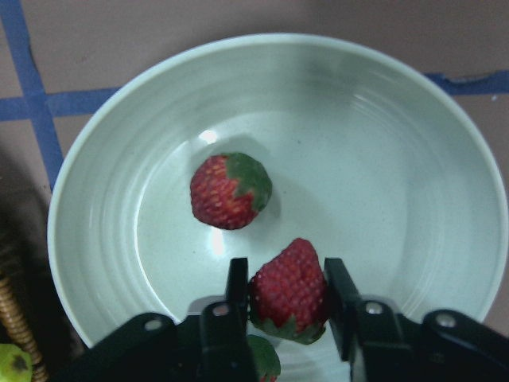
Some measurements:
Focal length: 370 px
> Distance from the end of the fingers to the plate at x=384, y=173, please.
Around 63mm, I'd say.
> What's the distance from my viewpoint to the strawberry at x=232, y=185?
Approximately 141mm.
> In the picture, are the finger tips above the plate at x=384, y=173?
No.
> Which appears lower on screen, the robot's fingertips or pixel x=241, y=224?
In the 2D image, the robot's fingertips appear lower than pixel x=241, y=224.
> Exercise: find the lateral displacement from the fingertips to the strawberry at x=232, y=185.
22mm to the left, roughly.
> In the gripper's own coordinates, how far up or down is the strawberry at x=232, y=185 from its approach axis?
Just 43mm up.
